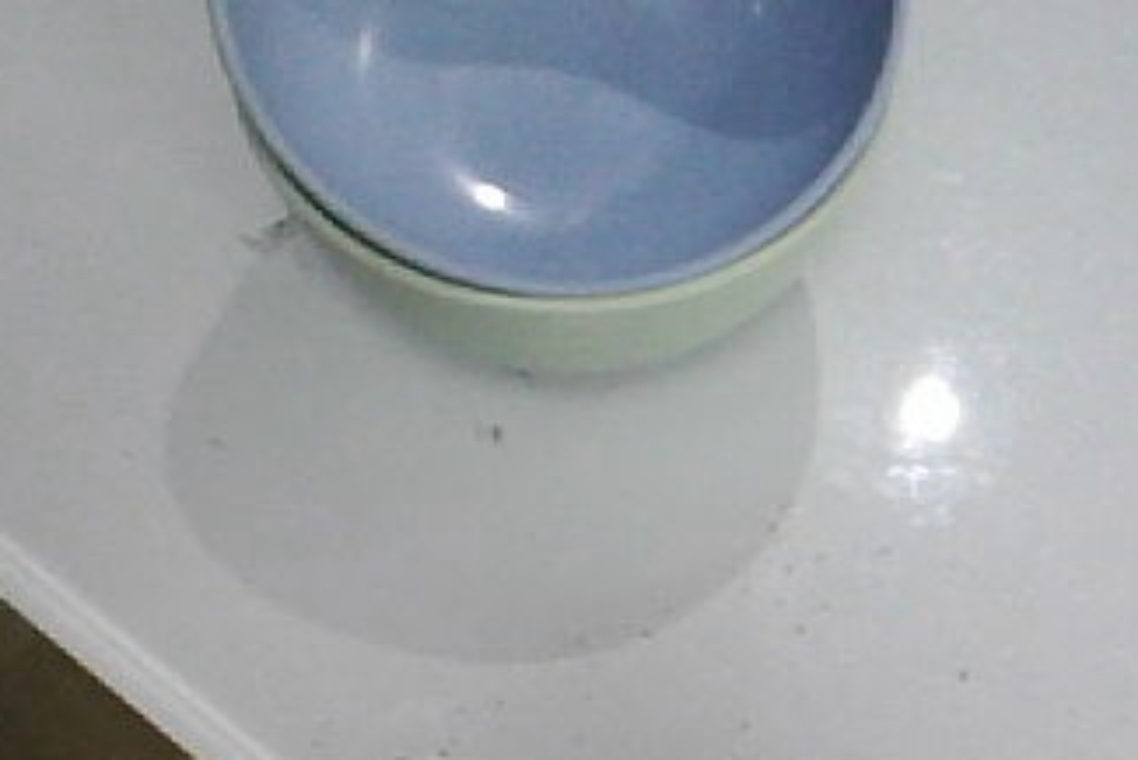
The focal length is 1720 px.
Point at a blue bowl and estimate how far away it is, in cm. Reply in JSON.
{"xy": [558, 61], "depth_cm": 39.0}
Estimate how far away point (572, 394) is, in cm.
38.3
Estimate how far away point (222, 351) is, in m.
0.385
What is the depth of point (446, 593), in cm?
36.1
